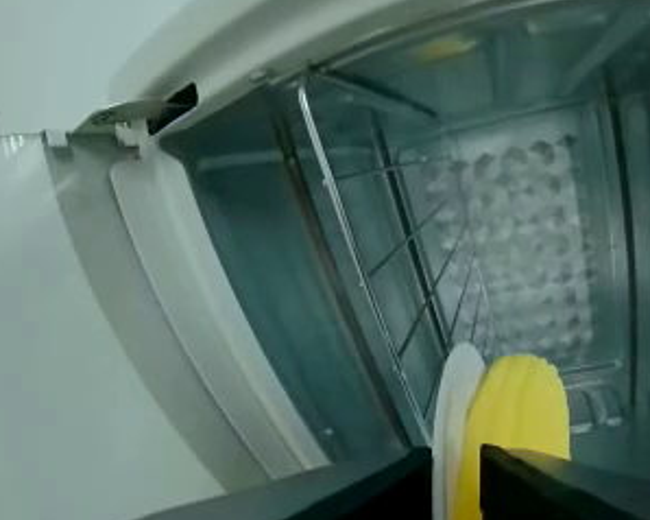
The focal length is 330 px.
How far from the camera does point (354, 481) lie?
7.3 cm

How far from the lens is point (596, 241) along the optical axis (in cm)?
23.4

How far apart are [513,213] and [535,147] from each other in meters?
0.065

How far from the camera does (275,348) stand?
157mm

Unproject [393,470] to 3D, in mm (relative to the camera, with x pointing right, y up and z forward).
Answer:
(15, -57, 78)

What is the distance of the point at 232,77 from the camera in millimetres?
107

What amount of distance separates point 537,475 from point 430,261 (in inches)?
10.66

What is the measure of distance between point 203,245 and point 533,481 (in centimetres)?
14.3

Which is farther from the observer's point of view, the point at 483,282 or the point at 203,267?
the point at 483,282

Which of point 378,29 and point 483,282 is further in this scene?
point 483,282

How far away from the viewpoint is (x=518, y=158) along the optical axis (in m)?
0.254

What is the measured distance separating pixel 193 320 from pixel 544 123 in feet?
0.954

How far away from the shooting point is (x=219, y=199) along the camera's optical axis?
0.145 m

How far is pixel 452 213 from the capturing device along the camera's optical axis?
30.0 centimetres

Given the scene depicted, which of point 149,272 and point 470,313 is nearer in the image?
point 149,272

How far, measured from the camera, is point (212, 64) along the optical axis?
105 millimetres

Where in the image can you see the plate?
[450, 429]

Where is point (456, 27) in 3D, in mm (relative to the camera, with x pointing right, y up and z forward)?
(34, 72, 84)
